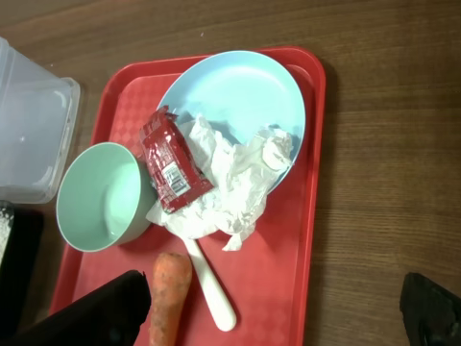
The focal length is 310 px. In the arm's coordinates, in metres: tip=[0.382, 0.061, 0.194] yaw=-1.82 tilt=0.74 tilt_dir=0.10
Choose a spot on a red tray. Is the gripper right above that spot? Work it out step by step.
Red tray: at (261, 272)
Where the gripper would land: (339, 267)
Offset right in the image ~ -0.075 m
Offset up in the image ~ -0.007 m
Image right, in the arm's axes = (cos(yaw), sin(yaw)) = (cos(-1.82), sin(-1.82)) = (-0.247, -0.969)
Image up, in the arm's axes = (-sin(yaw), cos(yaw)) = (0.969, -0.247)
Move = offset right * image right + offset up * image up = -0.075 * (-0.247, -0.969) + (-0.007) * (0.969, -0.247) = (0.012, 0.074) m
New position = tip + move = (0.382, 0.061) + (0.012, 0.074) = (0.394, 0.135) m
Distance to move = sqrt(0.012**2 + 0.074**2) = 0.075 m
Lined up (within 0.02 m)? 0.075 >= 0.02, so no
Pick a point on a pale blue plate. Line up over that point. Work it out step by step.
Pale blue plate: at (238, 87)
Where the gripper would land: (339, 267)
Offset right in the image ~ -0.104 m
Offset up in the image ~ 0.195 m
Image right, in the arm's axes = (cos(yaw), sin(yaw)) = (cos(-1.82), sin(-1.82)) = (-0.247, -0.969)
Image up, in the arm's axes = (-sin(yaw), cos(yaw)) = (0.969, -0.247)
Move = offset right * image right + offset up * image up = -0.104 * (-0.247, -0.969) + 0.195 * (0.969, -0.247) = (0.215, 0.053) m
New position = tip + move = (0.382, 0.061) + (0.215, 0.053) = (0.597, 0.114) m
Distance to move = sqrt(0.215**2 + 0.053**2) = 0.221 m
Lined up before the move (within 0.02 m)? 0.221 >= 0.02, so no
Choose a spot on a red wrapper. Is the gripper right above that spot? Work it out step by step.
Red wrapper: at (181, 181)
Where the gripper would land: (339, 267)
Offset right in the image ~ -0.149 m
Offset up in the image ~ 0.081 m
Image right, in the arm's axes = (cos(yaw), sin(yaw)) = (cos(-1.82), sin(-1.82)) = (-0.247, -0.969)
Image up, in the arm's axes = (-sin(yaw), cos(yaw)) = (0.969, -0.247)
Move = offset right * image right + offset up * image up = -0.149 * (-0.247, -0.969) + 0.081 * (0.969, -0.247) = (0.115, 0.124) m
New position = tip + move = (0.382, 0.061) + (0.115, 0.124) = (0.497, 0.185) m
Distance to move = sqrt(0.115**2 + 0.124**2) = 0.169 m
Lined up (within 0.02 m)? 0.169 >= 0.02, so no
